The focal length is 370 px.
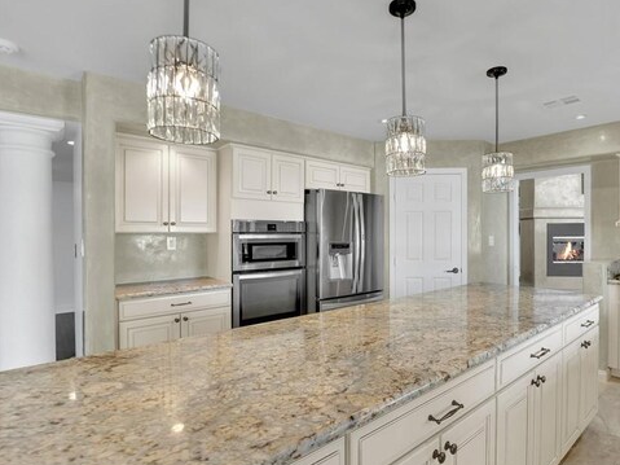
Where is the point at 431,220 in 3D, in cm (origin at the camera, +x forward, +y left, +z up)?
(421, -144, 13)

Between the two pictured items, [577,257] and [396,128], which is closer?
[396,128]

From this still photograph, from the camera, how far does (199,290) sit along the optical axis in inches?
125

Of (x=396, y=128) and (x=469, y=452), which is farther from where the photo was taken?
(x=396, y=128)

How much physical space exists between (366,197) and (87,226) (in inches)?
103

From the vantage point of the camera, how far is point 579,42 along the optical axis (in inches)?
78.1

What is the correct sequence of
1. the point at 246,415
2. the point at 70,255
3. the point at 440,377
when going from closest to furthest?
the point at 246,415 → the point at 440,377 → the point at 70,255

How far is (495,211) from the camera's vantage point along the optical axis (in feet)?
13.8

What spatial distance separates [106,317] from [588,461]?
130 inches

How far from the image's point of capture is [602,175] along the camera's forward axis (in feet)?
11.7

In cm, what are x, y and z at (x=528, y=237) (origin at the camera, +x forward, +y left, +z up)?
(573, -362, -9)

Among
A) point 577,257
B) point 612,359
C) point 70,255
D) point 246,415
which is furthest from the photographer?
point 70,255

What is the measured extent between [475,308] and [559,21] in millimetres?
1568

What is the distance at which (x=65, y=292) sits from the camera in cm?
723

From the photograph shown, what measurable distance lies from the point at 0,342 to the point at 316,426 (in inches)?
128

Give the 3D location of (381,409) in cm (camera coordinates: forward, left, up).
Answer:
(91, -18, -45)

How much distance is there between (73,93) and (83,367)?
93.0 inches

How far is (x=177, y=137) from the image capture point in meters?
1.45

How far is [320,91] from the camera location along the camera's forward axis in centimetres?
291

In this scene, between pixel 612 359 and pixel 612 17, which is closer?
pixel 612 17

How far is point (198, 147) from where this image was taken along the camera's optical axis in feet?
11.3

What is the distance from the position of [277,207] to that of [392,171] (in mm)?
1785

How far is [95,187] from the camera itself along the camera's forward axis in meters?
2.76
